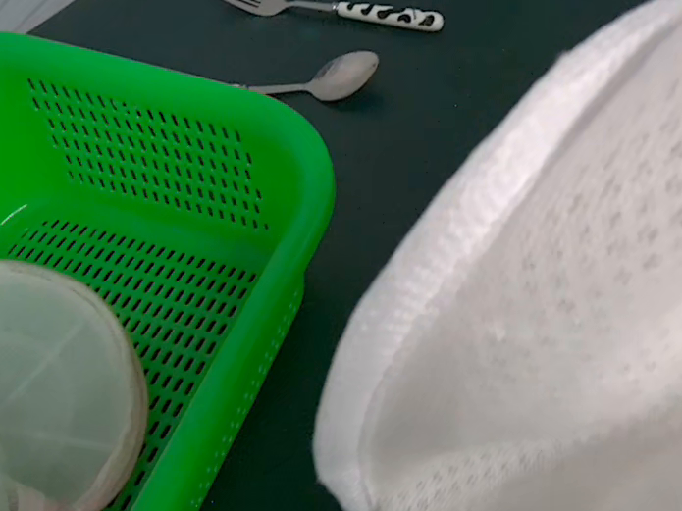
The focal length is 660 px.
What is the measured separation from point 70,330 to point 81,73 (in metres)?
0.125

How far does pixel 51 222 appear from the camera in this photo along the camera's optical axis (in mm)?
472

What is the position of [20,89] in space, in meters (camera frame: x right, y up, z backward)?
(-0.162, 0.084, -0.428)

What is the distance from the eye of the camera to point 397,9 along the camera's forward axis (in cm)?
53.1

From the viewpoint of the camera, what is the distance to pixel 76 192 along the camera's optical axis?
471 mm

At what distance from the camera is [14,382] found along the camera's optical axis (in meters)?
0.391

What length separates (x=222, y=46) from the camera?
0.545 metres

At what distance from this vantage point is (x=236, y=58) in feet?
1.754

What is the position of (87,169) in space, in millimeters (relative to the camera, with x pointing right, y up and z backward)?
(-138, 47, -454)

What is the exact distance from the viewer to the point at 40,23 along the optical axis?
62.0 cm

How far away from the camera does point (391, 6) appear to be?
53.7cm

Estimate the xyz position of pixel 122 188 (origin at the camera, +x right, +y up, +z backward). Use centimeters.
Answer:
(-12.1, 3.7, -45.5)

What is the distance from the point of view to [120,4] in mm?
591
